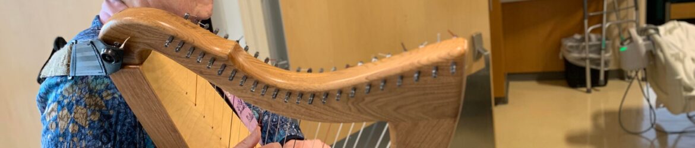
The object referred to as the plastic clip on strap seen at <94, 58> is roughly 63 mm long.
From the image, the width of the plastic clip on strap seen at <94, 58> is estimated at 43 mm.
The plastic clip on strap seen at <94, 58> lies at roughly 987 mm from the camera.
